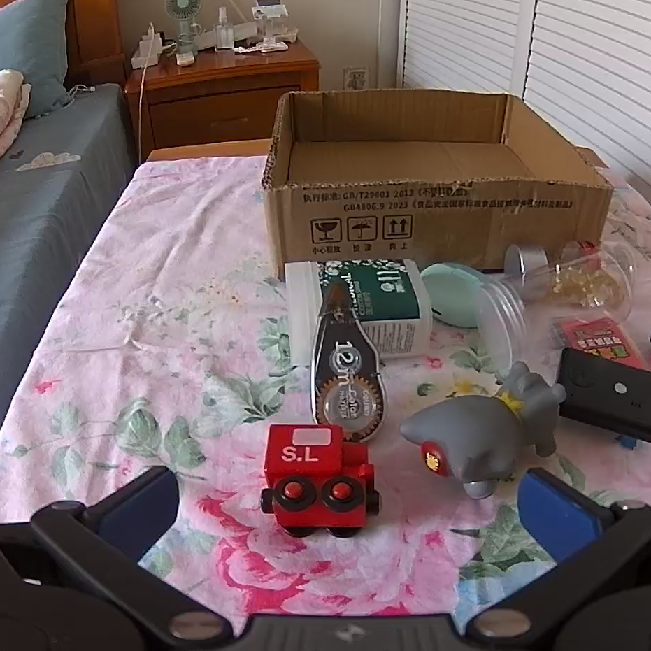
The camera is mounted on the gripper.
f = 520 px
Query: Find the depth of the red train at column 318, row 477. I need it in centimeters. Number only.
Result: 22.6
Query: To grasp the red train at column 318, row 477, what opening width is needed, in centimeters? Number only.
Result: 4.9
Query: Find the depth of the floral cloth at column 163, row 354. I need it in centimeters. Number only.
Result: 32.3
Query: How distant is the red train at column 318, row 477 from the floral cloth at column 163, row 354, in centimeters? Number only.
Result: 15.4
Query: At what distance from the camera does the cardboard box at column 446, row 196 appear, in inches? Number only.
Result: 13.1
